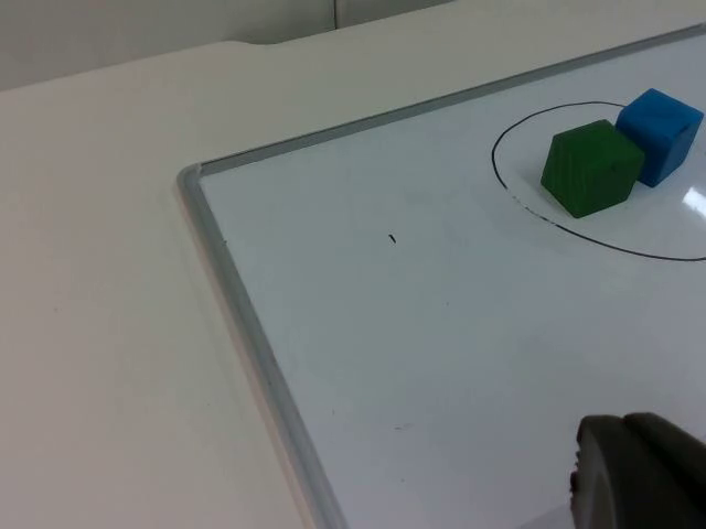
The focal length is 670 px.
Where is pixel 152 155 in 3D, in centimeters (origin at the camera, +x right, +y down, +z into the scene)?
(-18.0, -10.7, 60.0)

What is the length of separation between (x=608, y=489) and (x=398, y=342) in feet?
1.18

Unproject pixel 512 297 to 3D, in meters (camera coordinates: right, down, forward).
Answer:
(0.111, 0.015, 0.485)

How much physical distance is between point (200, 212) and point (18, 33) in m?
0.28

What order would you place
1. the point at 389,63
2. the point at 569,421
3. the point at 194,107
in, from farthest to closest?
the point at 389,63 → the point at 194,107 → the point at 569,421

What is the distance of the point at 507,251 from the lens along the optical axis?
514 millimetres

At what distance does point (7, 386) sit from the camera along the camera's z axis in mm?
440

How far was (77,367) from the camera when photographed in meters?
0.45

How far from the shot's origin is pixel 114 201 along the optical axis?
560 millimetres

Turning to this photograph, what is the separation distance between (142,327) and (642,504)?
0.43m

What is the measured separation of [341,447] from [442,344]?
0.334 feet

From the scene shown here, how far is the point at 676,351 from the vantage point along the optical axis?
0.45m

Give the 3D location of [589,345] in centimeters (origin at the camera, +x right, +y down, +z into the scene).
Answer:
(15.5, 4.6, 45.6)

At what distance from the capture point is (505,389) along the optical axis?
1.422ft

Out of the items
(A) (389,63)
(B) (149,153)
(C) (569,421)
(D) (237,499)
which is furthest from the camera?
(A) (389,63)

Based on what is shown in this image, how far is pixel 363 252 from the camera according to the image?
1.692 ft

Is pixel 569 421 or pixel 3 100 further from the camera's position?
pixel 3 100

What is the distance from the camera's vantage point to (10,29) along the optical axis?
0.64 metres

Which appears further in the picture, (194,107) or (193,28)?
(193,28)

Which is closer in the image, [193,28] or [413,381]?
[413,381]

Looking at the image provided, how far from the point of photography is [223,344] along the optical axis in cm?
46.1

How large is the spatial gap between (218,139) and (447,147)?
0.21 meters

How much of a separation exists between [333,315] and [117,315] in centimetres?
15.2
